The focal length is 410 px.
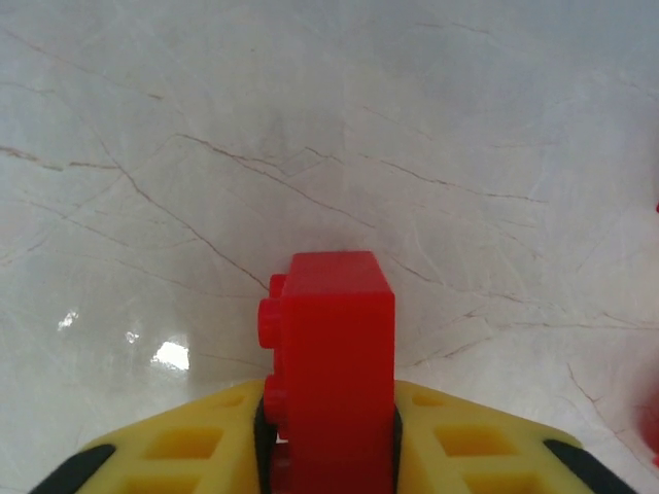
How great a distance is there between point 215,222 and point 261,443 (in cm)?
4.8

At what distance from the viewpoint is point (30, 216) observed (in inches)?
3.47

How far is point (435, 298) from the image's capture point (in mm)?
103

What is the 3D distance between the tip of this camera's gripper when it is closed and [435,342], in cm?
3.3

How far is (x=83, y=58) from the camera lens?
0.083 m

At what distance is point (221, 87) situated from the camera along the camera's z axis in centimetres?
8.7

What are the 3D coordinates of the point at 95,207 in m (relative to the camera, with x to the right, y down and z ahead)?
(-0.051, -0.009, 0.089)

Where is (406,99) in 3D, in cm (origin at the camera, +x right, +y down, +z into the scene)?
(1.9, -3.4, 9.2)

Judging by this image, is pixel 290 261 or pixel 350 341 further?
pixel 290 261

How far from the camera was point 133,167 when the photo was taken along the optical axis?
3.48 inches

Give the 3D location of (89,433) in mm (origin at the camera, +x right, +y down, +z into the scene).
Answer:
(-59, 47, 101)

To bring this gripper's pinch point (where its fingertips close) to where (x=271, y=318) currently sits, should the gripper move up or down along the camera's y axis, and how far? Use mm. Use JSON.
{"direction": "up", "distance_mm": 22}

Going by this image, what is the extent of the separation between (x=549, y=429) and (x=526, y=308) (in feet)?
0.156

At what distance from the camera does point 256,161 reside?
0.091m

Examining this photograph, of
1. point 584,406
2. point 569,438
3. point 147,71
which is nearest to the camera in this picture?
point 569,438

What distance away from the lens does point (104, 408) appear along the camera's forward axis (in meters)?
0.100

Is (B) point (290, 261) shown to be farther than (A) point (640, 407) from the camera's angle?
No

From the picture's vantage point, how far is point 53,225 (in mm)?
89

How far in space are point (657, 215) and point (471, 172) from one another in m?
0.054

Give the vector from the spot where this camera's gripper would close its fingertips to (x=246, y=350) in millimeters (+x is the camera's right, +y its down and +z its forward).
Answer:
(-20, -10, 8)

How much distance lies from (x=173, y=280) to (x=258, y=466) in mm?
45

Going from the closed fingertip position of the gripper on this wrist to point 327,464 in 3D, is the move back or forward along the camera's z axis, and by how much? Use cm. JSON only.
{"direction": "back", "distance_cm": 2.2}

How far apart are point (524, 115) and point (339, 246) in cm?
5.4

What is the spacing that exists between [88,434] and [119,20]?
9.7 cm

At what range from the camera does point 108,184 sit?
0.089m

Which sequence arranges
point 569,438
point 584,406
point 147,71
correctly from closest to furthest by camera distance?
point 569,438
point 147,71
point 584,406
